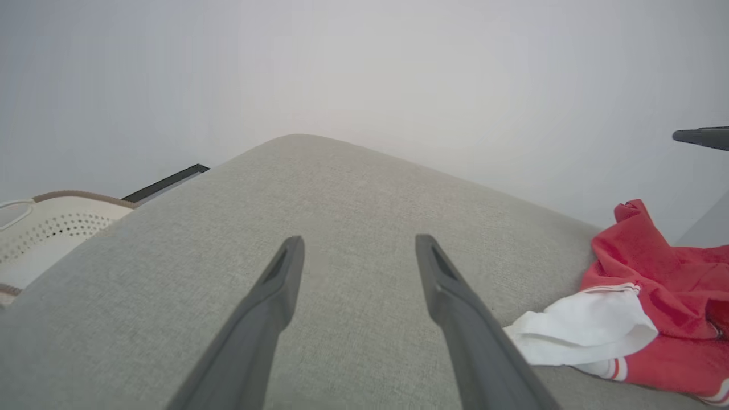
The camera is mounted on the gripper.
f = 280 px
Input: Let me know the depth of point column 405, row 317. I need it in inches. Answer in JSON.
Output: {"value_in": 9.2}
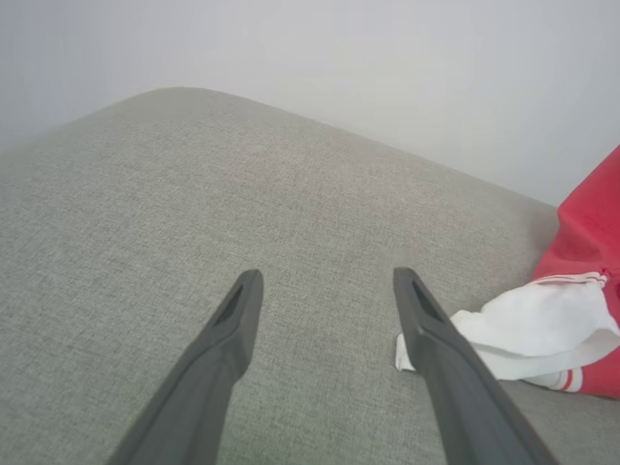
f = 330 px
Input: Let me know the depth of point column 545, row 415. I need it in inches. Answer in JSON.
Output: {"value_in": 7.3}
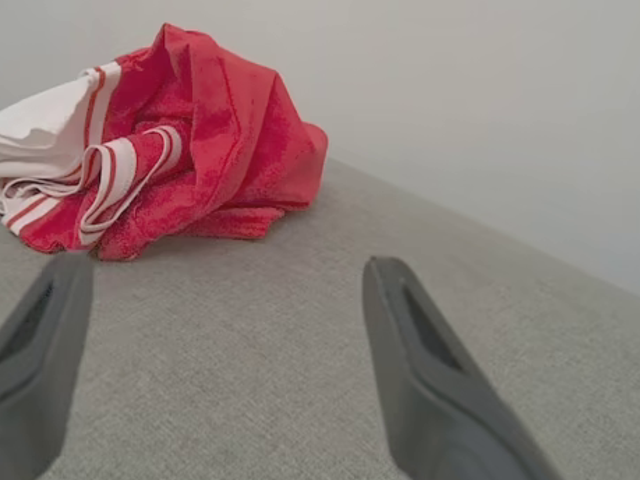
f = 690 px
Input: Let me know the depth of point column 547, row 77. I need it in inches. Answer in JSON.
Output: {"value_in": 24.5}
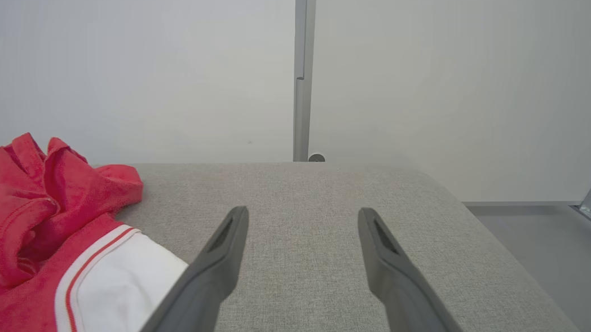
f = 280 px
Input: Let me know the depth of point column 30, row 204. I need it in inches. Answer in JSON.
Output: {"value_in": 8.7}
